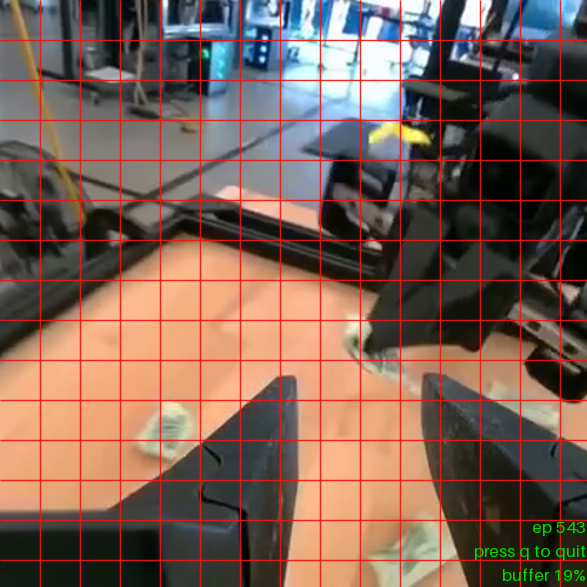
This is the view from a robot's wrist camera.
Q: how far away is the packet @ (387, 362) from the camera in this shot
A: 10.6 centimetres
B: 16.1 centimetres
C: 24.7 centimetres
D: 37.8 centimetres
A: C
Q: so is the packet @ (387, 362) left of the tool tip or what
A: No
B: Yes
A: A
